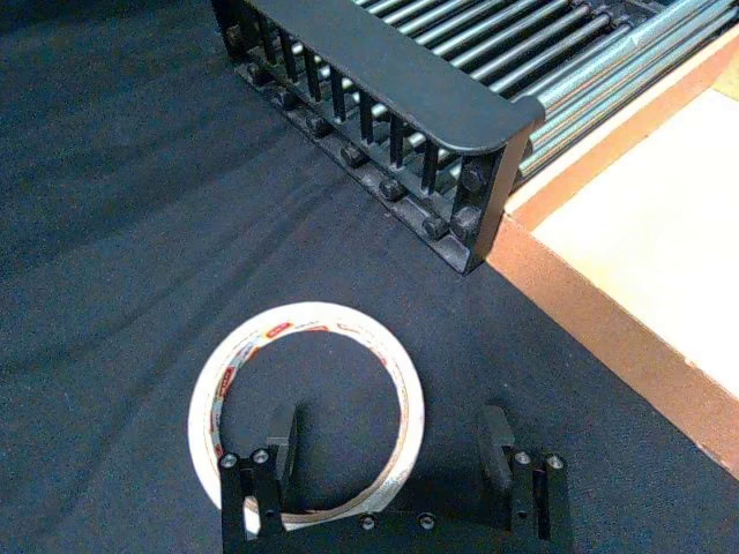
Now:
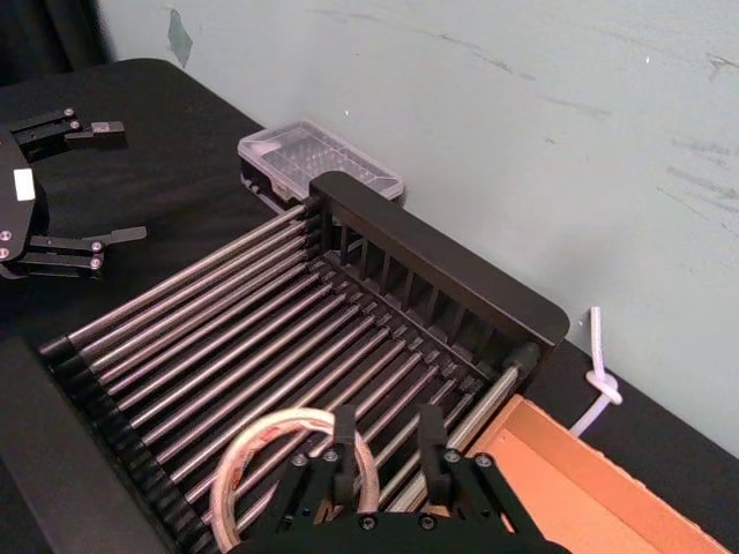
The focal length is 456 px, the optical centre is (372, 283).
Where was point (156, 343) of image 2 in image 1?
out of view
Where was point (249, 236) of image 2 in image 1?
out of view
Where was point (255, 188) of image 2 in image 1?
out of view
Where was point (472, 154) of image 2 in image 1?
out of view
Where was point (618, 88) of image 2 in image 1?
out of view
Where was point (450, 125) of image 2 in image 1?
out of view
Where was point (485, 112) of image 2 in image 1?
out of view
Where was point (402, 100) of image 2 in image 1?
out of view
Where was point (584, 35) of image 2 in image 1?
out of view
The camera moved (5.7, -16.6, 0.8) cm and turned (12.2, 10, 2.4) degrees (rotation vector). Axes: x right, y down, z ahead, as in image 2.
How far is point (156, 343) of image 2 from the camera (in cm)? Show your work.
Same point in image 1: out of view, so can't triangulate
Depth by eye: about 31.2 cm
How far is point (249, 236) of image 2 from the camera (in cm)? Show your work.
Same point in image 1: out of view, so can't triangulate
Depth by eye: about 32.3 cm
